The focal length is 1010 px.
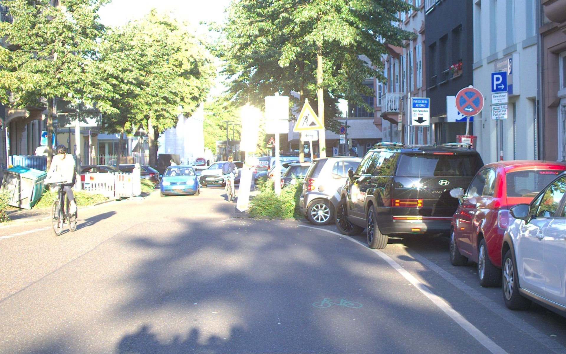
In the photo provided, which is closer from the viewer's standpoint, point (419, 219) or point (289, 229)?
point (419, 219)

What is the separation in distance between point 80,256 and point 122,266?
181cm

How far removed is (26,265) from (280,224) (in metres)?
9.57

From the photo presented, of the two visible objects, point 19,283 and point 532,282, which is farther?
point 19,283

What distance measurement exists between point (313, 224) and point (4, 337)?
15.2 meters

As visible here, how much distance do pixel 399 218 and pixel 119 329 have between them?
7.38 metres

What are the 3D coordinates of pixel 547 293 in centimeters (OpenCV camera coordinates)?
(235, 105, 891)

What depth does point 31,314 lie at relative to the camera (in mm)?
9955

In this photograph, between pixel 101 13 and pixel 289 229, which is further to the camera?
pixel 101 13

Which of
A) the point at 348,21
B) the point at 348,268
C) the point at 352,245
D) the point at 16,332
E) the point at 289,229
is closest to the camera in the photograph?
the point at 16,332

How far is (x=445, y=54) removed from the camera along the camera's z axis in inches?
1580

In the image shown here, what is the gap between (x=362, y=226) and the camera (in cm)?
1915

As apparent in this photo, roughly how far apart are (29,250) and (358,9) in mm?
12852

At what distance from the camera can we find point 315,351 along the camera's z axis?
8.15 metres

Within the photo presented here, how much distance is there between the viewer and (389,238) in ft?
53.6

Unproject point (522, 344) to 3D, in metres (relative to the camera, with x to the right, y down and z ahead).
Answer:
(2.06, 1.44, 8.60)

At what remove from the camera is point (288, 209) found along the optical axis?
25.6 metres

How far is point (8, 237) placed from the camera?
20837mm

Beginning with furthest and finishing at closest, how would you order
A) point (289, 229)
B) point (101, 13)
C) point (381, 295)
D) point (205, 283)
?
point (101, 13), point (289, 229), point (205, 283), point (381, 295)

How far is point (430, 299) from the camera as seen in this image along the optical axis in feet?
36.4

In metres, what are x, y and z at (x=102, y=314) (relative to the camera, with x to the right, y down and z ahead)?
(-1.77, 1.38, 9.98)

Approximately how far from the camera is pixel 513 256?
1082 cm

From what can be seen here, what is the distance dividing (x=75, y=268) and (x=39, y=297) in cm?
300
